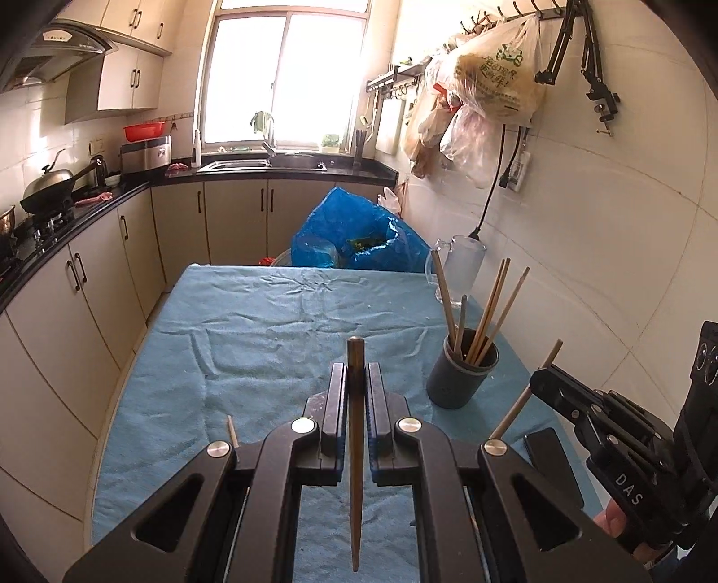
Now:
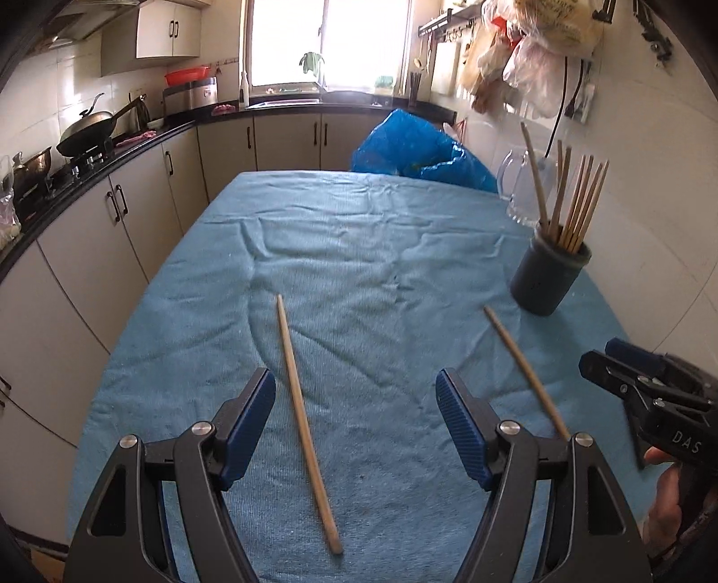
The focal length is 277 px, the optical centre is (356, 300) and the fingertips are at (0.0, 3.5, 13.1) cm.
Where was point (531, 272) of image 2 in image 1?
[441, 379]
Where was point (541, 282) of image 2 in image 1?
[450, 388]
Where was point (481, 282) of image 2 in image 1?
[399, 386]
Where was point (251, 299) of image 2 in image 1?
[208, 418]
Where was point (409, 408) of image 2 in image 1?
[332, 502]
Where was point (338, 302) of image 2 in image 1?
[275, 419]
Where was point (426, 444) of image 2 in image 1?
[346, 526]
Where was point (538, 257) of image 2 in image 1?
[446, 368]
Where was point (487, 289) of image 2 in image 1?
[404, 392]
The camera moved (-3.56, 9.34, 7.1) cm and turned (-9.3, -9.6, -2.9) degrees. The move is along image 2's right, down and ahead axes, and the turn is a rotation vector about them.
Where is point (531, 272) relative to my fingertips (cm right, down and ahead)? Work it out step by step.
In image 1: (441, 379)
Lens distortion: too large to triangulate
Estimated depth ≈ 28.4 cm
Right of the camera ≈ 21.1 cm
Down from the camera ≈ -3.4 cm
Offset = (right, down, depth) - fingertips = (21.1, -3.4, 28.4) - (0.0, 3.5, 13.1) = (21.1, -6.9, 15.3) cm
Between the fingers? no
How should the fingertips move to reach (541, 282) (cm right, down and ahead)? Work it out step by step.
In image 1: (450, 388)
Lens distortion: too large to triangulate
Estimated depth ≈ 27.4 cm
Right of the camera ≈ 22.0 cm
Down from the camera ≈ -2.1 cm
Offset = (right, down, depth) - fingertips = (22.0, -2.1, 27.4) - (0.0, 3.5, 13.1) = (22.0, -5.6, 14.3) cm
Between the fingers? no
